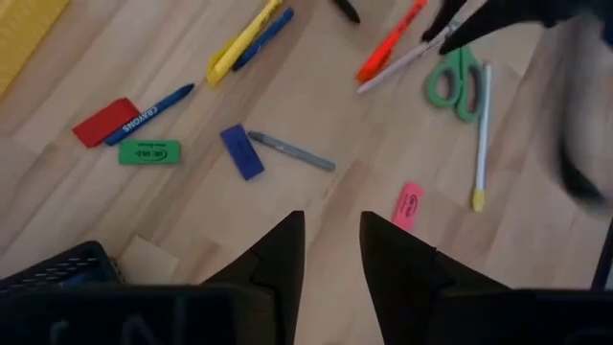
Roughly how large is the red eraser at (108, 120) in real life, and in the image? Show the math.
Real span ≈ 4.9 cm
Opposite edges: (80, 139), (133, 104)
Span in the image = sqrt((133 - 80)^2 + (139 - 104)^2) = 64 px
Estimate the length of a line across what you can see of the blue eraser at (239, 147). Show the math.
Real span ≈ 5.0 cm
Opposite edges: (229, 127), (254, 176)
Span in the image = sqrt((254 - 229)^2 + (176 - 127)^2) = 55 px
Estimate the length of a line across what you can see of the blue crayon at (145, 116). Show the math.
Real span ≈ 8.8 cm
Opposite edges: (106, 143), (194, 84)
Span in the image = sqrt((194 - 106)^2 + (143 - 84)^2) = 106 px
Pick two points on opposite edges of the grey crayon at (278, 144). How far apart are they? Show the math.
Real span ≈ 8.9 cm
Opposite edges: (248, 132), (335, 168)
Span in the image = sqrt((335 - 248)^2 + (168 - 132)^2) = 94 px
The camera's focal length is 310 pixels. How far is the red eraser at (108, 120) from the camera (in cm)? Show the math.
Distance = focal length * real span / span in the image = 310 * 4.9 / 64 = 23.7 cm
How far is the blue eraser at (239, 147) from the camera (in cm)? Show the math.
Distance = focal length * real span / span in the image = 310 * 5.0 / 55 = 28.2 cm
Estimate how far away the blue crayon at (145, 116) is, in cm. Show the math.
Distance = focal length * real span / span in the image = 310 * 8.8 / 106 = 25.7 cm
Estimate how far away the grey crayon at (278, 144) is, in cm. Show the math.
Distance = focal length * real span / span in the image = 310 * 8.9 / 94 = 29.4 cm
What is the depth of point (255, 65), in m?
0.299
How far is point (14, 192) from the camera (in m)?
0.238
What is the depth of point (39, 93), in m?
0.250
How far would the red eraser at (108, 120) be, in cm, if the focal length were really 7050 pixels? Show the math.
Distance = focal length * real span / span in the image = 7050 * 4.9 / 64 = 539.8 cm
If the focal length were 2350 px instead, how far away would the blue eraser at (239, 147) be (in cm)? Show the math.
Distance = focal length * real span / span in the image = 2350 * 5.0 / 55 = 213.6 cm
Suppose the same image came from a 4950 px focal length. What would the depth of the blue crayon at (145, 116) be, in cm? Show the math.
Distance = focal length * real span / span in the image = 4950 * 8.8 / 106 = 410.9 cm
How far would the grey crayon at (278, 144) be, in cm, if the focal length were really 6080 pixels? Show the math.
Distance = focal length * real span / span in the image = 6080 * 8.9 / 94 = 575.7 cm
